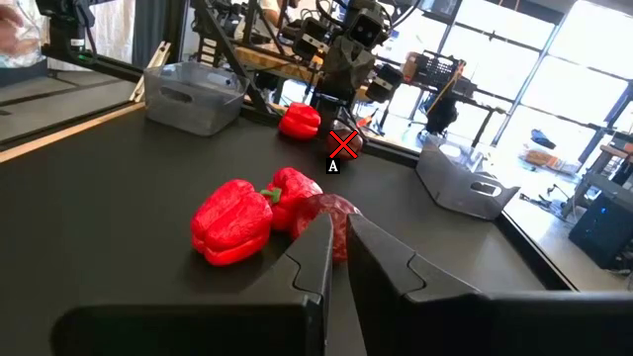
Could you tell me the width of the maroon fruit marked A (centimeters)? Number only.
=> 6.8
